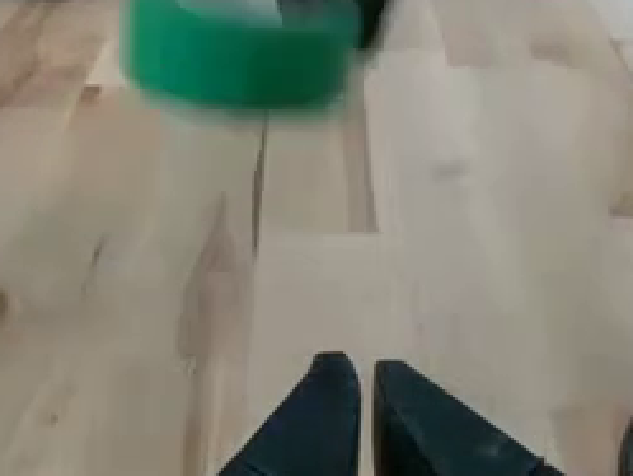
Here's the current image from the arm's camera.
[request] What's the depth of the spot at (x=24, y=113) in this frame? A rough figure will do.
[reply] The depth is 36 cm.
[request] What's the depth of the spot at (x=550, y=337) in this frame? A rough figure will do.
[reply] The depth is 26 cm.
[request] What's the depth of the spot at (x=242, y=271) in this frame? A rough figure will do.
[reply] The depth is 28 cm.
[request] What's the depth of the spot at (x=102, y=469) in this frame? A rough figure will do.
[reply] The depth is 22 cm.
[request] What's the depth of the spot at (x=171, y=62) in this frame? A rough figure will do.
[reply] The depth is 19 cm.
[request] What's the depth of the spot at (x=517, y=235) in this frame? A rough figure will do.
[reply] The depth is 31 cm.
